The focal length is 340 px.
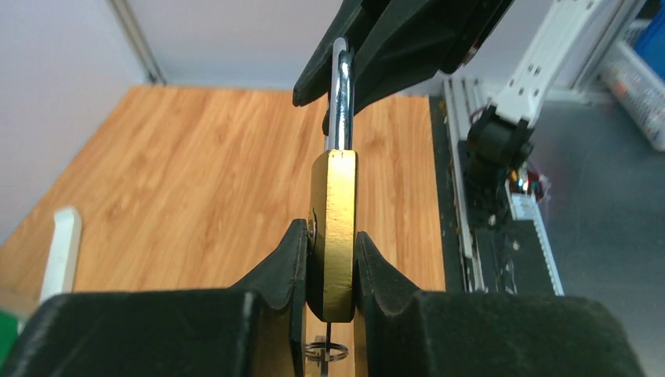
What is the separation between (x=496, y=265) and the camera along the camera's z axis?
0.498 m

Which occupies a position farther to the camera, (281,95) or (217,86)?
(217,86)

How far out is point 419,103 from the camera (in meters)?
0.742

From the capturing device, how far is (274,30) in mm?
750

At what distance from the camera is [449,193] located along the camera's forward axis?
0.593 m

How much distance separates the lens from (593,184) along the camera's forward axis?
1.911 ft

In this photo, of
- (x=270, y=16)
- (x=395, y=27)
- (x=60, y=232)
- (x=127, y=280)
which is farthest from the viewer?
(x=270, y=16)

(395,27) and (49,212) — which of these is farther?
(49,212)

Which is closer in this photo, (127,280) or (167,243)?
(127,280)

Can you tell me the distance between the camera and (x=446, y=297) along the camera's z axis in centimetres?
3.9

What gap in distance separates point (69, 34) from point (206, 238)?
19.25 inches

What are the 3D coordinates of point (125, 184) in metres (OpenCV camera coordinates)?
(-0.390, -0.013, 0.616)

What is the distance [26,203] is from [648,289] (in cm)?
99.0

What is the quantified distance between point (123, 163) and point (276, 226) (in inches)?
13.75

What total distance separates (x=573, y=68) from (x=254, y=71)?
727 mm

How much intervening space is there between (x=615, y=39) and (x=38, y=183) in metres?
1.135

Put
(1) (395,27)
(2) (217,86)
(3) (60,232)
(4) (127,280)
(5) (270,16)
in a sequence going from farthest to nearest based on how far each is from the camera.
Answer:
(2) (217,86)
(5) (270,16)
(3) (60,232)
(4) (127,280)
(1) (395,27)

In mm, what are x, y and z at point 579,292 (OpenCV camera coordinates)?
(336, 140, 467)

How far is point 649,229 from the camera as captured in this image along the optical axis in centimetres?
52.5

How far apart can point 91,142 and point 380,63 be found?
0.758m

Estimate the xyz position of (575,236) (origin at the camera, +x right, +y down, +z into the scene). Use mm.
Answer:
(370, 69, 522)

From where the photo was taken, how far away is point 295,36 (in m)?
0.755

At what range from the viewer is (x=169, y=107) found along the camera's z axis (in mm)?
757
